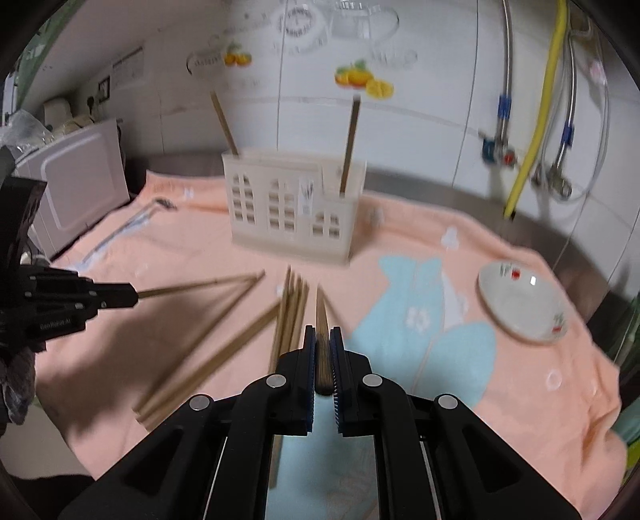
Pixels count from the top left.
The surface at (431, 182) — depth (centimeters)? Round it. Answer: 37 cm.
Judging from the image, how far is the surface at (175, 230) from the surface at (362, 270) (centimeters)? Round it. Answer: 34 cm.
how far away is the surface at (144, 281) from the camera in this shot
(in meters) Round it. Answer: 0.29 m.
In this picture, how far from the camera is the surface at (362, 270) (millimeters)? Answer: 352 mm.
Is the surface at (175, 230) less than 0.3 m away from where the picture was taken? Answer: No.
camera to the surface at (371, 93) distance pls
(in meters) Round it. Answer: 0.32 m.
